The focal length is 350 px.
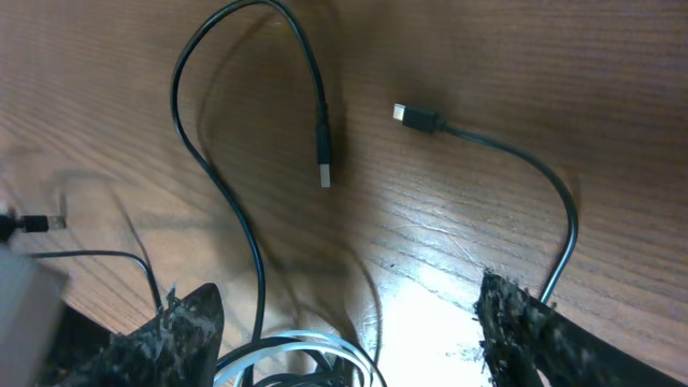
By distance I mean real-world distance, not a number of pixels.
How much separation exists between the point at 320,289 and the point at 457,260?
0.251 ft

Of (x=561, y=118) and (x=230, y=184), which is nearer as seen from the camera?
(x=561, y=118)

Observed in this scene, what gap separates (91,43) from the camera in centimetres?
27.4

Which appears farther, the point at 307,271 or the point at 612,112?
the point at 307,271

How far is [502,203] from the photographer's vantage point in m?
0.155

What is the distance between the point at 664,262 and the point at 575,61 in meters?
0.086

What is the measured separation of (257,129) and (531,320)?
17.6 centimetres

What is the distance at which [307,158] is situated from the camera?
196 mm

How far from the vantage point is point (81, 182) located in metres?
0.287

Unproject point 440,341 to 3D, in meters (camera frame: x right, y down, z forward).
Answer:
(0.048, 0.073, 0.169)

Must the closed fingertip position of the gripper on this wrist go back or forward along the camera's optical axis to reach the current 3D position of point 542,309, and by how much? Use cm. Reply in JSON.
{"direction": "back", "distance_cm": 2.2}

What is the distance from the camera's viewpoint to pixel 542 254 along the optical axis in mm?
149

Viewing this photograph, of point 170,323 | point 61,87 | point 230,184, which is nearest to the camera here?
point 170,323

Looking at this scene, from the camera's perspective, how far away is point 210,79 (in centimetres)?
22.4

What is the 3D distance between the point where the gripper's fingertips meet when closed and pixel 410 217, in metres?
0.088

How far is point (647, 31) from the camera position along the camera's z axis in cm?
13.2

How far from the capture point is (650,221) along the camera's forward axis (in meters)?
0.134

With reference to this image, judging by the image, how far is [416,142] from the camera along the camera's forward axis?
17.0 centimetres

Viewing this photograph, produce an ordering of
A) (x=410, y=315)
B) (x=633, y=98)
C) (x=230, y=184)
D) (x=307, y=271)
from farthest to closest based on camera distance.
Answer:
(x=230, y=184), (x=307, y=271), (x=410, y=315), (x=633, y=98)

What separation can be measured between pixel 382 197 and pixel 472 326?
0.244 feet

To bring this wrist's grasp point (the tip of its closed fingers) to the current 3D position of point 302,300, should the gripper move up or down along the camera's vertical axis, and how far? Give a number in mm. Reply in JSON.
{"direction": "down", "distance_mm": 27}

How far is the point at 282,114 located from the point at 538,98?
130 mm

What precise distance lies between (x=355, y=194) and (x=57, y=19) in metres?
0.306

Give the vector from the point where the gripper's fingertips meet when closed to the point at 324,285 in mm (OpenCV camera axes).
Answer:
(-9, 17, 100)

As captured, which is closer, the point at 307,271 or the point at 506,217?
the point at 506,217

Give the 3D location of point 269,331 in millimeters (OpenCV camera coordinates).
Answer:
(-43, 85, 211)

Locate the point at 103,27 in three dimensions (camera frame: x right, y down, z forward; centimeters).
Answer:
(-18.3, -12.7, 26.6)
